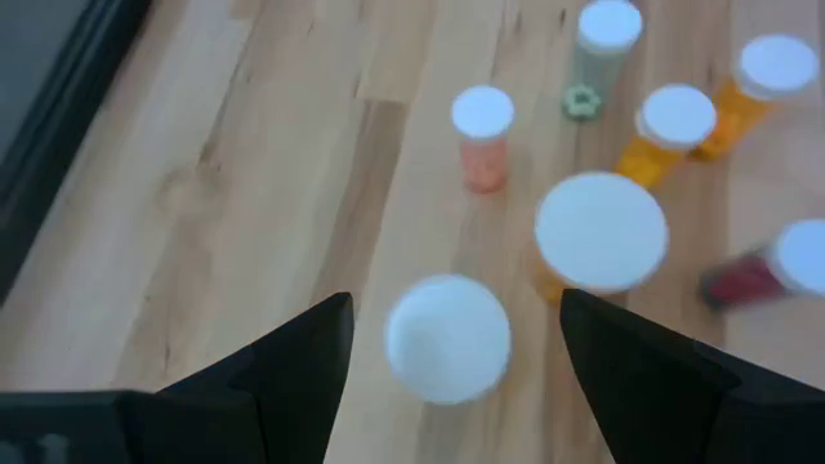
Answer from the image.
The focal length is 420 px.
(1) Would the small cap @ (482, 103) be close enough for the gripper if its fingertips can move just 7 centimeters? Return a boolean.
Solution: false
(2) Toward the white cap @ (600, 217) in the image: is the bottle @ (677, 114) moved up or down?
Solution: down
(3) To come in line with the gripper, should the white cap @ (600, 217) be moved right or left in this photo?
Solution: left
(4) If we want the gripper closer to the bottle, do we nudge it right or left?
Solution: right
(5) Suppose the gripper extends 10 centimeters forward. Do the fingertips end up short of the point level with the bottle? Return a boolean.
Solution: false
